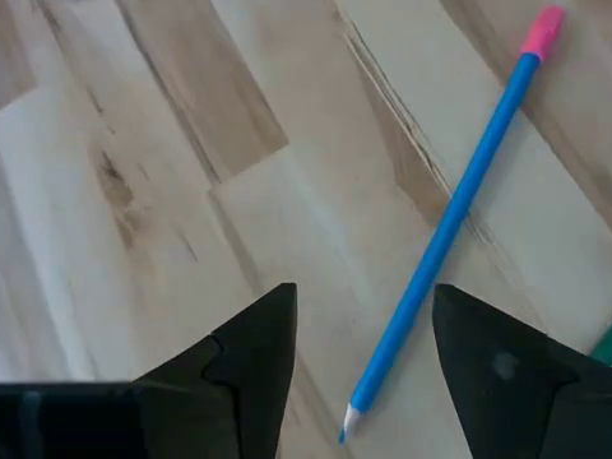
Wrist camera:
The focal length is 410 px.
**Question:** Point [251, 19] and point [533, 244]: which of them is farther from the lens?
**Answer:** point [251, 19]

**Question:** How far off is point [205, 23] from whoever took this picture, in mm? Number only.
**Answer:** 209

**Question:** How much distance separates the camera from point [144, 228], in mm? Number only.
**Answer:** 193

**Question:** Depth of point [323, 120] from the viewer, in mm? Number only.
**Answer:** 182

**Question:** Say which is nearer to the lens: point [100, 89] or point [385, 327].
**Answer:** point [385, 327]

